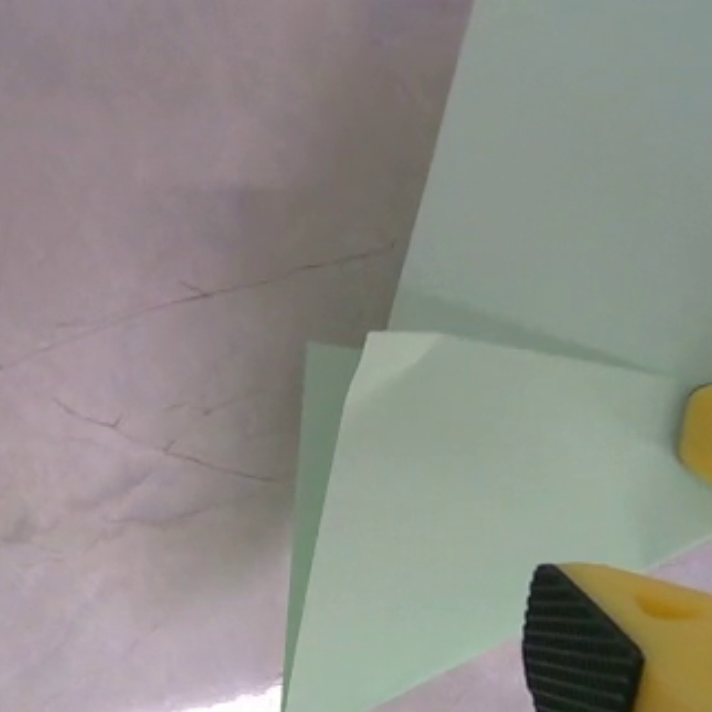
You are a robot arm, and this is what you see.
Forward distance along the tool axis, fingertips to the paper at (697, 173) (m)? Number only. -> 0.095
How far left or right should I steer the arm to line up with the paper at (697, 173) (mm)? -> right by 90
